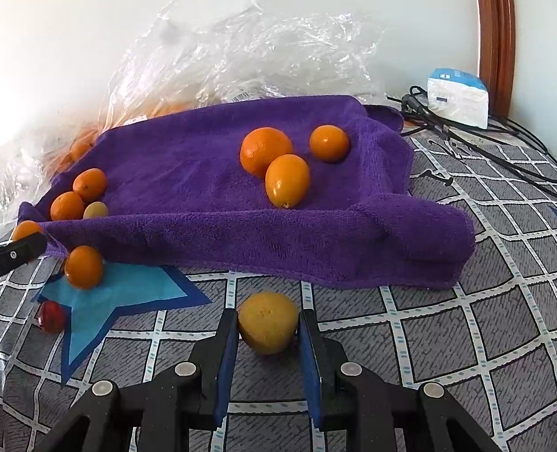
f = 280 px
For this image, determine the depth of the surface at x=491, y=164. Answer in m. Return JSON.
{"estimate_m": 0.223}
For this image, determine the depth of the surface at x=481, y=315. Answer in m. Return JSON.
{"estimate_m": 0.111}
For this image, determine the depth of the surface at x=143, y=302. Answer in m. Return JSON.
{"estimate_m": 0.154}
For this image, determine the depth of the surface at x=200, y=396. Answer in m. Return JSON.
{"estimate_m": 0.066}
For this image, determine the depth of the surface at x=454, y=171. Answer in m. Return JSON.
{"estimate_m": 0.207}
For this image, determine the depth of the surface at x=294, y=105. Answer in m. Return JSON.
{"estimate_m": 0.288}
